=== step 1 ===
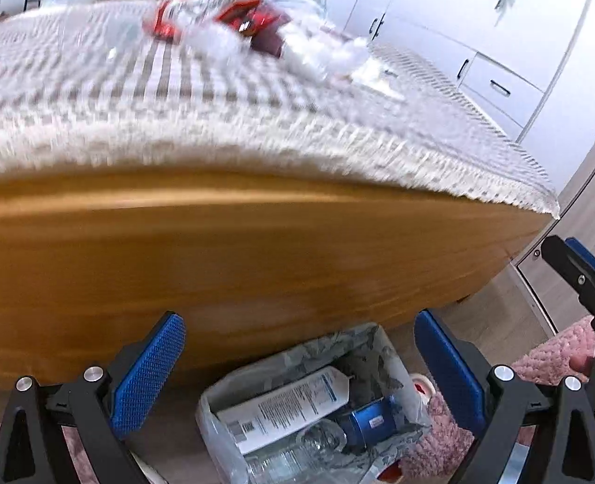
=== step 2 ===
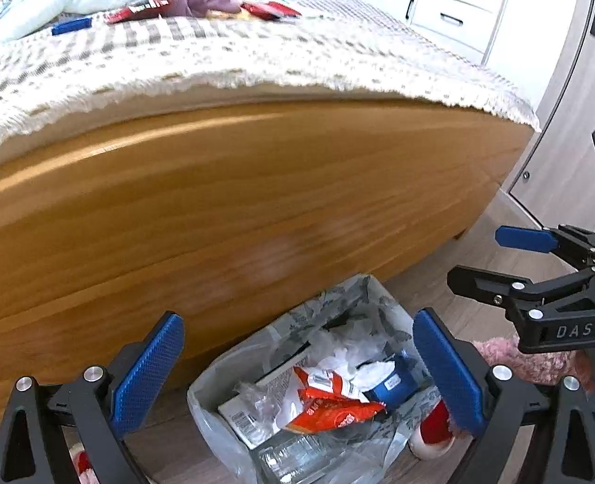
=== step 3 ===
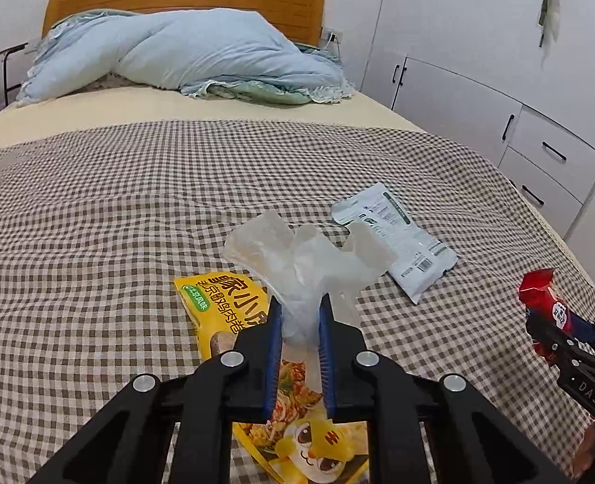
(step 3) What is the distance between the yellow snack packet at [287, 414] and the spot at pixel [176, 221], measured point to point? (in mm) Somewhere around 244 mm.
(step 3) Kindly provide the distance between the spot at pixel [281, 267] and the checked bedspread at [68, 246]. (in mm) Looks like 283 mm.
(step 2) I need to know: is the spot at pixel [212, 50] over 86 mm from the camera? Yes.
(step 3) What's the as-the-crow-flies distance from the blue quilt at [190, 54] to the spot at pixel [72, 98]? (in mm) About 531 mm.
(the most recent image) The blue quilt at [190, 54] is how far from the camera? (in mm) About 740 mm from the camera.
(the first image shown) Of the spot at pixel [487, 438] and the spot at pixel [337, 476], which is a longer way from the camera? The spot at pixel [337, 476], it's more distant.
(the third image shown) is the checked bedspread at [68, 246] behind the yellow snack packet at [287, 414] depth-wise Yes.
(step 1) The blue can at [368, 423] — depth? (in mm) 331 mm or so.
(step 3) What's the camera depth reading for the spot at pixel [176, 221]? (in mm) The camera is 316 mm from the spot at pixel [176, 221].
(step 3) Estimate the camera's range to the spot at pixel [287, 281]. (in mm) Maybe 118 mm.
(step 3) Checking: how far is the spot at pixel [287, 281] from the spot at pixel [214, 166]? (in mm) Around 375 mm.
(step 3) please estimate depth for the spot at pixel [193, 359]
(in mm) Roughly 203 mm from the viewpoint.
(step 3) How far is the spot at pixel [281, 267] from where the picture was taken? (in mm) The camera is 119 mm from the spot at pixel [281, 267].
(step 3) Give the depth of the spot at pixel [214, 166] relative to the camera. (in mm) Roughly 441 mm from the viewpoint.
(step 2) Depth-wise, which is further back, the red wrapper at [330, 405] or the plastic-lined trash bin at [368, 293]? The plastic-lined trash bin, by depth.
